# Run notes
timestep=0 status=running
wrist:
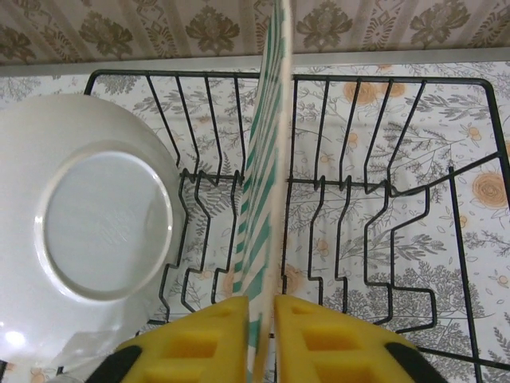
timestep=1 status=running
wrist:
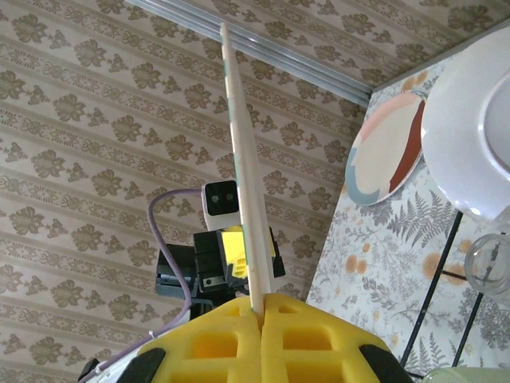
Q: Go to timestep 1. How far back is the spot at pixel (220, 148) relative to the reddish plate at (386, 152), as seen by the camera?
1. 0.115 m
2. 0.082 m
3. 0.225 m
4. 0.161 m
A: 4
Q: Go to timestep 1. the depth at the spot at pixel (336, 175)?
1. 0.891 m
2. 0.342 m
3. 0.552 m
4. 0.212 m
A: 1
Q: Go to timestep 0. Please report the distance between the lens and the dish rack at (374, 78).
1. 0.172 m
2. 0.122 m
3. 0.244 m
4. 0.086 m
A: 3
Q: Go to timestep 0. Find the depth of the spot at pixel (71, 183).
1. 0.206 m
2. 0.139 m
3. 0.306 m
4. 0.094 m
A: 1
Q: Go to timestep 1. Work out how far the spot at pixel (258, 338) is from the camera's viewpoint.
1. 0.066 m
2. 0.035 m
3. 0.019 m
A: 1
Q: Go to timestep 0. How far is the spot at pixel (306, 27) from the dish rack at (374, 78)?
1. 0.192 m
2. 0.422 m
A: 1
